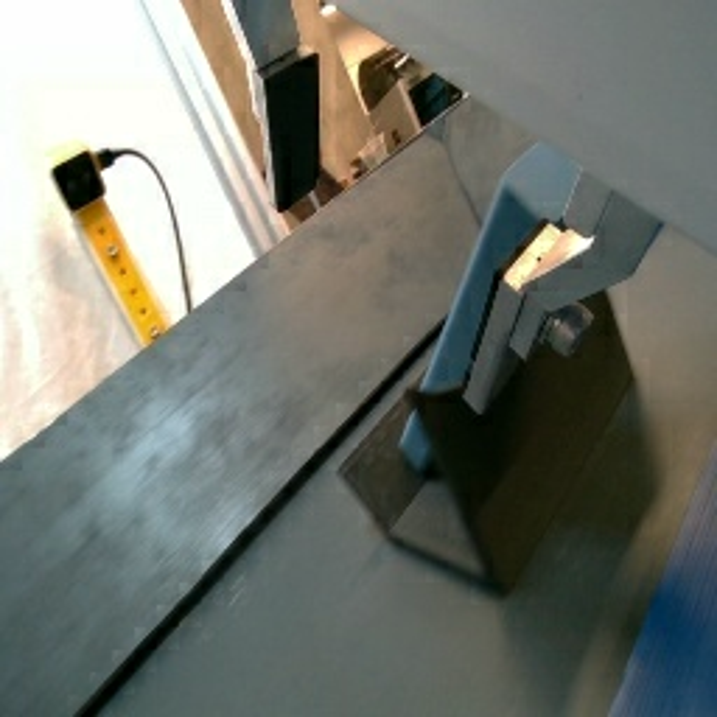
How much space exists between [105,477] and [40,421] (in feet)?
0.50

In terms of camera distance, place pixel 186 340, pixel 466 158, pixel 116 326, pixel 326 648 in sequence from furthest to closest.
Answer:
pixel 466 158 > pixel 116 326 > pixel 186 340 > pixel 326 648

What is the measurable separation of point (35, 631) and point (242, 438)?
0.591ft

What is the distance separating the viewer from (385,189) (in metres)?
0.57

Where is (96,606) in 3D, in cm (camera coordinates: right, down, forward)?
(-18.9, 13.7, 32.3)

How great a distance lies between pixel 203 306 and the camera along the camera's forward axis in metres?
0.47

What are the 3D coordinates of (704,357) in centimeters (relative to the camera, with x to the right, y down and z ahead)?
(16.5, -0.2, 20.2)

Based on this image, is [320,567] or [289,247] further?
[289,247]

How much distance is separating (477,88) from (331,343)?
37.0 centimetres

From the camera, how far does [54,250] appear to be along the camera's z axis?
49.5 cm

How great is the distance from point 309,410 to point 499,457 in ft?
0.81

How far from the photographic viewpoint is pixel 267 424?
396 mm

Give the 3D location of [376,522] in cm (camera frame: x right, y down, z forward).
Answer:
(1.5, 6.7, 24.3)

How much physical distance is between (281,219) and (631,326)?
455 mm

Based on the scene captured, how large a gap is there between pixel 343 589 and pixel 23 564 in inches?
10.79

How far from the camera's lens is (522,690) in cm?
14.2

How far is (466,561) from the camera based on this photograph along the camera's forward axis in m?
0.19

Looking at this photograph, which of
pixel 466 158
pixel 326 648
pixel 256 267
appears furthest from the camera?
pixel 466 158

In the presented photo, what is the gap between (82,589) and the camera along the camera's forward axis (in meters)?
0.33

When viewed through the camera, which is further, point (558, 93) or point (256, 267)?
point (256, 267)

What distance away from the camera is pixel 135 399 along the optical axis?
41.6cm

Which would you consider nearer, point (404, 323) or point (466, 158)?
point (404, 323)

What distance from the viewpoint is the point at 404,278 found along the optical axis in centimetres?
48.7
